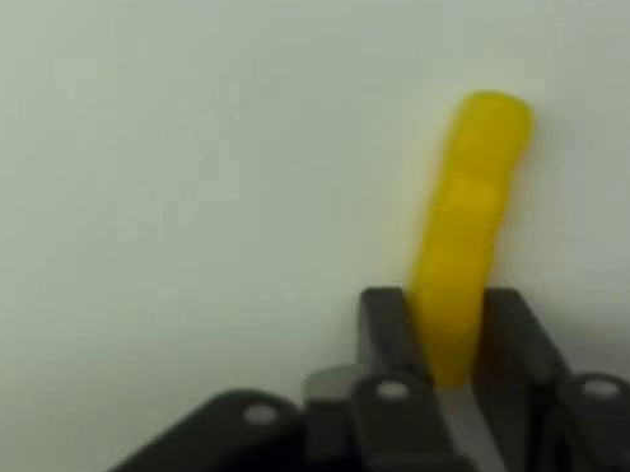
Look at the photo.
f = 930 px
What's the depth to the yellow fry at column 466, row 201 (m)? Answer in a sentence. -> Looking through the camera, the yellow fry at column 466, row 201 is about 0.16 m away.
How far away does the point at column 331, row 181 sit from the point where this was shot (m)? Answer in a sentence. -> From where the picture was taken, the point at column 331, row 181 is about 0.17 m away.
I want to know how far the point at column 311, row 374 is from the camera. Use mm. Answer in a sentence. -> From where the picture was taken, the point at column 311, row 374 is about 175 mm away.
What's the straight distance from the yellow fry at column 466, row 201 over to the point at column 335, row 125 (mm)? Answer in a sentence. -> Measured in 3D, the distance from the yellow fry at column 466, row 201 to the point at column 335, row 125 is 28 mm.
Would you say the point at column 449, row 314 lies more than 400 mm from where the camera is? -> No
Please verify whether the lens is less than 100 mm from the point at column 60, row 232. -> No
